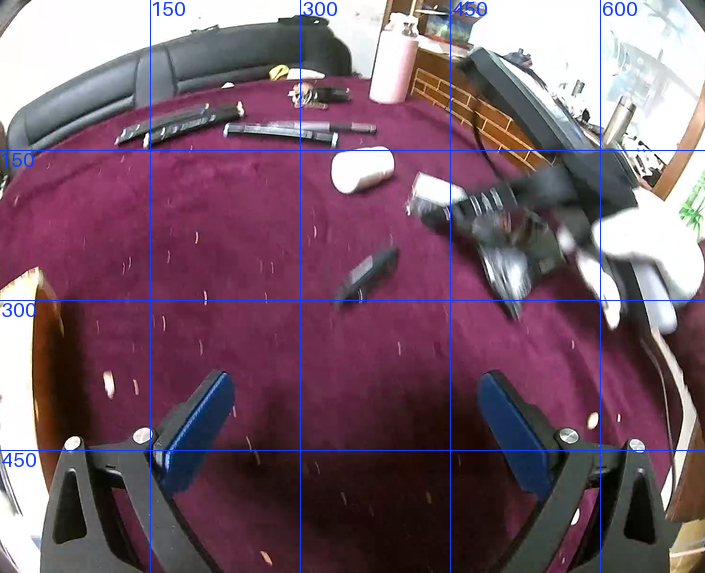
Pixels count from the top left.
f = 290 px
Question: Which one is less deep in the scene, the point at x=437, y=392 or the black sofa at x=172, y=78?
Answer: The point at x=437, y=392

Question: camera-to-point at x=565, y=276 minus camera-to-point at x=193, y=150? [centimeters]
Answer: -4.0cm

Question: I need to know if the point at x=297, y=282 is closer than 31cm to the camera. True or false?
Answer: True

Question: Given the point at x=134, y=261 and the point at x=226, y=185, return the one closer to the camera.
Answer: The point at x=134, y=261

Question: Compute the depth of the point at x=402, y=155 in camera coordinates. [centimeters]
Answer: 32.9cm

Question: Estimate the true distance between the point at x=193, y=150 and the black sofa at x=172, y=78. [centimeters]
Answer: 107.6cm

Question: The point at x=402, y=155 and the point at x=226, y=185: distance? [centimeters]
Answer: 20.9cm

